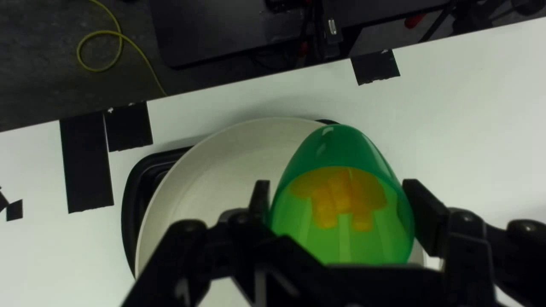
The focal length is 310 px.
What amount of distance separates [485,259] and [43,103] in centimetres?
127.6

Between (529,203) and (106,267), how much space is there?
45.9 cm

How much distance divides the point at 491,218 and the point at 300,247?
13.31 inches

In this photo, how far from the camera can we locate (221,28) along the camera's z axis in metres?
0.36

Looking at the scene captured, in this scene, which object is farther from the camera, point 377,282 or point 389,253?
point 389,253

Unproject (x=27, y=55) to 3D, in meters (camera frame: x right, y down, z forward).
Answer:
(-0.836, -0.335, 1.062)

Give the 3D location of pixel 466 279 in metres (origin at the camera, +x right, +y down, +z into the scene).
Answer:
(0.049, 0.032, 0.080)

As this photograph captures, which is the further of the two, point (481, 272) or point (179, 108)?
point (179, 108)

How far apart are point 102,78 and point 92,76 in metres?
0.03

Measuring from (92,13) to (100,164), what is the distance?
98.6 cm

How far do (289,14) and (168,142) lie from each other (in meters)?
0.20

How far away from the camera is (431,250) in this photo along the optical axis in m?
0.13

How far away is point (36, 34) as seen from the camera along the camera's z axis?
107.1 cm

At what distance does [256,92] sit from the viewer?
0.35m

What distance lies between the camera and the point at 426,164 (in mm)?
346

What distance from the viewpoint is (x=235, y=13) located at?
36.2 cm

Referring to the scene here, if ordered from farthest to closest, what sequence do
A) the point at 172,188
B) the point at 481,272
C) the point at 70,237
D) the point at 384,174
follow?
the point at 70,237, the point at 172,188, the point at 384,174, the point at 481,272

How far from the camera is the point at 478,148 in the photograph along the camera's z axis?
349 mm

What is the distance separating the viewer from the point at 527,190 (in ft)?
1.13

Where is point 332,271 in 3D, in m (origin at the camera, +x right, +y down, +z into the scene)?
(0.017, 0.033, 0.089)

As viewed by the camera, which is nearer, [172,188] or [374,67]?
[172,188]

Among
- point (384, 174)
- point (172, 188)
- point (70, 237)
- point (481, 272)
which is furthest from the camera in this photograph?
point (70, 237)

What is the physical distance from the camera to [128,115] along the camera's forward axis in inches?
13.63
